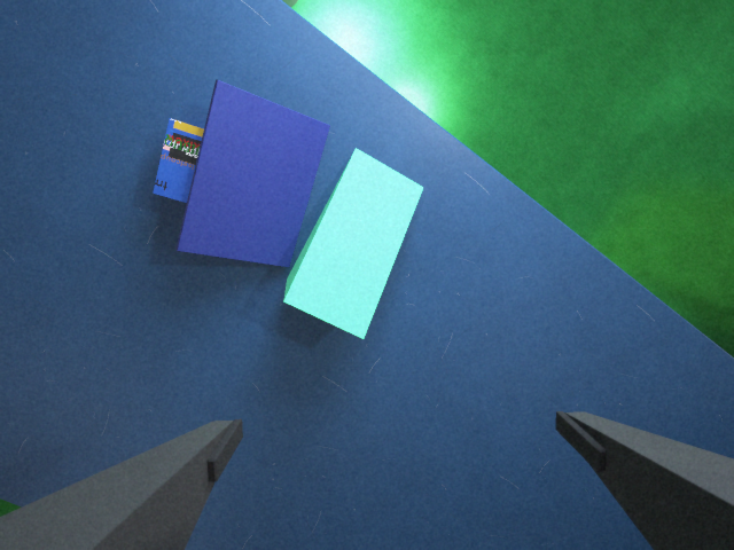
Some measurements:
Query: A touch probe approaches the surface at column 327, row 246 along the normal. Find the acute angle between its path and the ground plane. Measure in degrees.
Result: 62
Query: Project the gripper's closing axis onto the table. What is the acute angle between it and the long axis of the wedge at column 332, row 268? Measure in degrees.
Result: 60
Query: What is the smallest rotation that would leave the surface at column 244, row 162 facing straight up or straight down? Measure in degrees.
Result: 28
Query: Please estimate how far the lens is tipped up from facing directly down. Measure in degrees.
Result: 16
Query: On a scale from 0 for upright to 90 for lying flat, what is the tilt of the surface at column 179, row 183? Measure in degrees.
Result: 90
